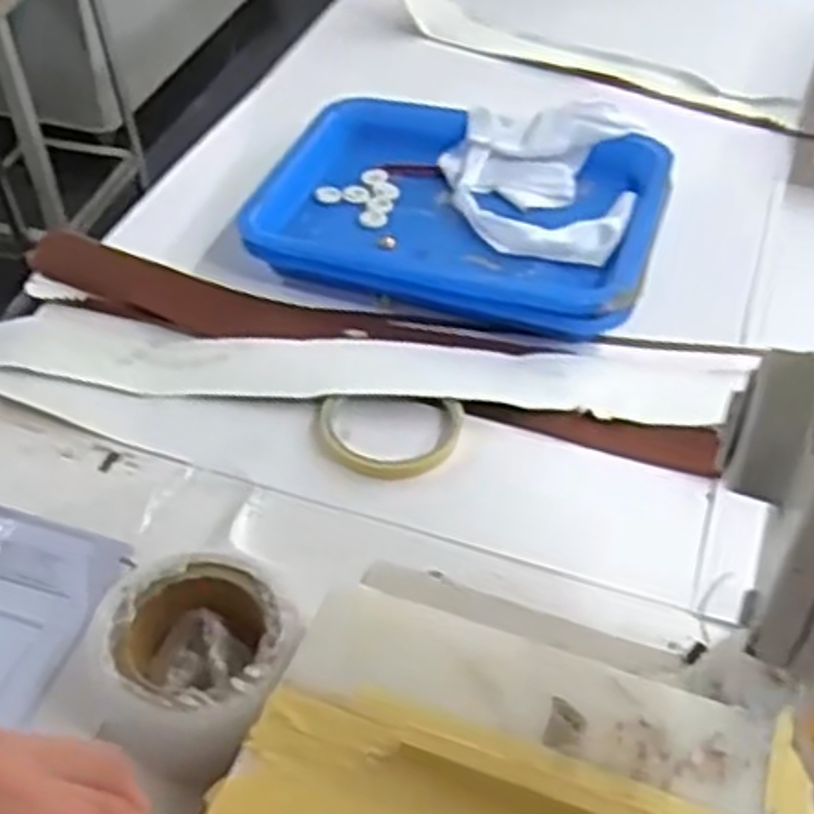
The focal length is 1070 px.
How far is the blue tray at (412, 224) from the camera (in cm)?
81.2
